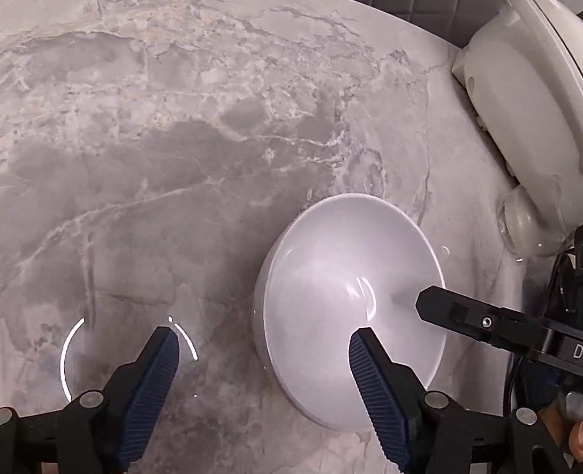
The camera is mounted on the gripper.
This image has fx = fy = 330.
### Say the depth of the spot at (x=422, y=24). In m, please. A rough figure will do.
Roughly 0.61m.

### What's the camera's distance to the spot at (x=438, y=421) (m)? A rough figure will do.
0.06m or so.

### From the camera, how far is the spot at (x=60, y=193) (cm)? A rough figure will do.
Estimated at 14cm.

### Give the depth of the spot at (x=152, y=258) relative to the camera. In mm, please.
I'd say 152mm.

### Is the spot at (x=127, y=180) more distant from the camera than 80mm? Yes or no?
Yes.

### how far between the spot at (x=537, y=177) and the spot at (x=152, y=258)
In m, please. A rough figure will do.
Roughly 0.41m in a straight line.

